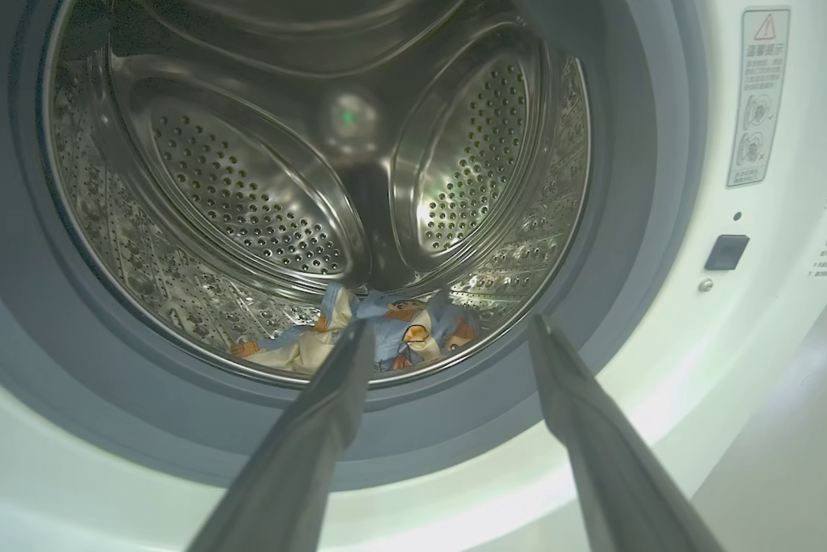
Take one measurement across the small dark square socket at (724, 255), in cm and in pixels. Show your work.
True size ~ 2.2 cm
Edge pixels: (717, 270), (735, 235)
Size in the image = sqrt((735 - 717)**2 + (270 - 235)**2) = 39 px
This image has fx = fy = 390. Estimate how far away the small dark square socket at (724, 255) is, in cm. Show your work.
Depth = focal length * true size / size in the image = 390 * 2.2 / 39 = 22.0 cm
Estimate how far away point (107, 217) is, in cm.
36.4
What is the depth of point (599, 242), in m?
0.239
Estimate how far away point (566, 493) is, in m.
0.288
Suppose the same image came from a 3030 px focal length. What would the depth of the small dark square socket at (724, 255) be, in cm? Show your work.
Depth = focal length * true size / size in the image = 3030 * 2.2 / 39 = 170.9 cm
